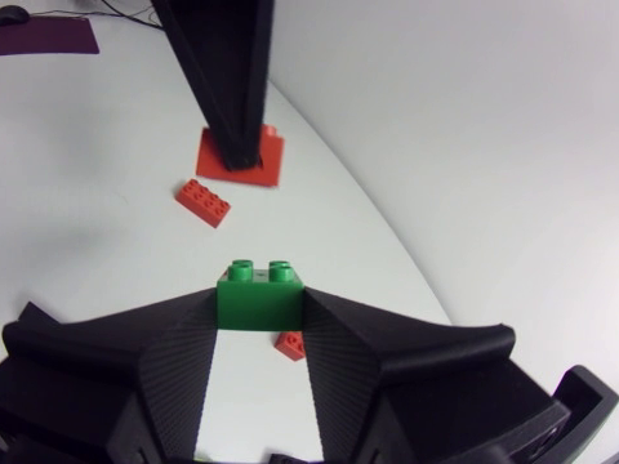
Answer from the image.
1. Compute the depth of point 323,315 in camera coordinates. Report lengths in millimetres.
79 mm
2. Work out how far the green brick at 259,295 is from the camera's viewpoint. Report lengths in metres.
0.105 m
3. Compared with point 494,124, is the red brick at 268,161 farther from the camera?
No
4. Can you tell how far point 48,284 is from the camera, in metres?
0.177 m
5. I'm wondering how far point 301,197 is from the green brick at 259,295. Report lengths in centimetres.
41.8 cm
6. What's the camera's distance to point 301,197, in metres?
0.515 m
